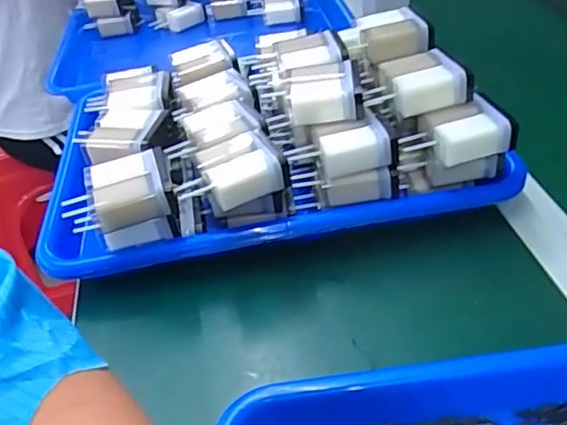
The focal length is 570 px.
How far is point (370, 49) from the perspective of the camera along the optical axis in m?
0.428

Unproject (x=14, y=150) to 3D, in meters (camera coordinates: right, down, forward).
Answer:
(-0.477, -0.111, 1.015)

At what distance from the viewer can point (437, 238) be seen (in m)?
0.393

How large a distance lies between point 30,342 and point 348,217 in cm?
19.8

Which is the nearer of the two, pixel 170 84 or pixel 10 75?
pixel 170 84

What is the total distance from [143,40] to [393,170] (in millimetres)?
475

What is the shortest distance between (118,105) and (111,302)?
14.7 centimetres

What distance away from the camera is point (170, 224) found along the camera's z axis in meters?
0.368

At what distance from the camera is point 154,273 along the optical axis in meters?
0.393

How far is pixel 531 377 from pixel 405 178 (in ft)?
0.540

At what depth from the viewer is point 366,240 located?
1.292 ft

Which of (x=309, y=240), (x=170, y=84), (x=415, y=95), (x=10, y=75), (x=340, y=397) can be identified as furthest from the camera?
(x=10, y=75)

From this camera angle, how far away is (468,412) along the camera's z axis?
0.283 m

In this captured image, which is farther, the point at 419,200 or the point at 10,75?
the point at 10,75

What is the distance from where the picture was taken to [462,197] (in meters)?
0.371

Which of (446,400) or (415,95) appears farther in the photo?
(415,95)

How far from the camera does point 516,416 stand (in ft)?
0.930

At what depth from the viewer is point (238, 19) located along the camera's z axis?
2.321 feet

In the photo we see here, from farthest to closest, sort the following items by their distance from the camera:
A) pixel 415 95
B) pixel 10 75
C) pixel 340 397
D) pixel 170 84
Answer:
pixel 10 75, pixel 170 84, pixel 415 95, pixel 340 397

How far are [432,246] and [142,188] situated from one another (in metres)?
0.196

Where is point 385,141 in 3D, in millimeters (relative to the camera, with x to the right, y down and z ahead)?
(64, -45, 356)

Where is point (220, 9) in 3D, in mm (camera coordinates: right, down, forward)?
(-78, -251, 704)

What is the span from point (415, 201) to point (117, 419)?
0.225 metres
